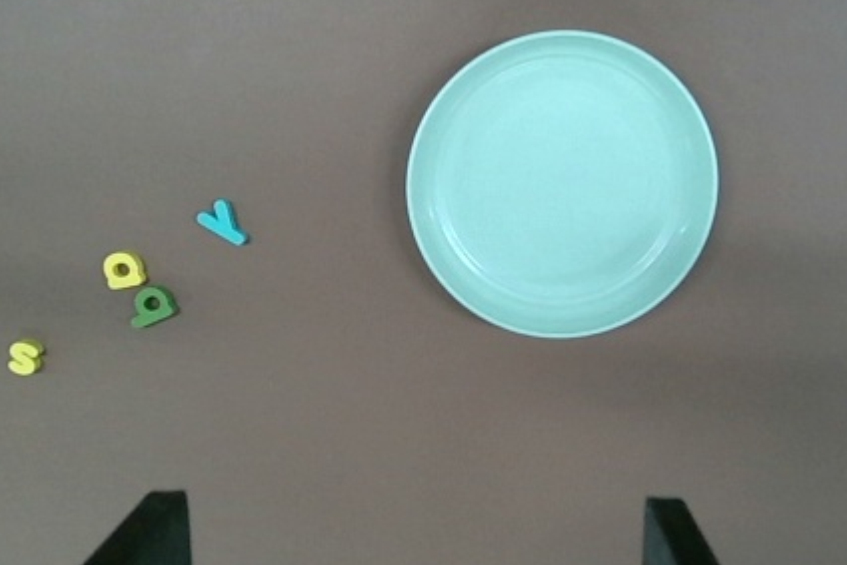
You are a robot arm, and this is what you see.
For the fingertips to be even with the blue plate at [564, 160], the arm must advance 14.0 in.
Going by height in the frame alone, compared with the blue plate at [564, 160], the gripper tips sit lower.
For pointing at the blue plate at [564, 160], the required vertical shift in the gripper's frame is up.
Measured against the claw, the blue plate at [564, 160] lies right.
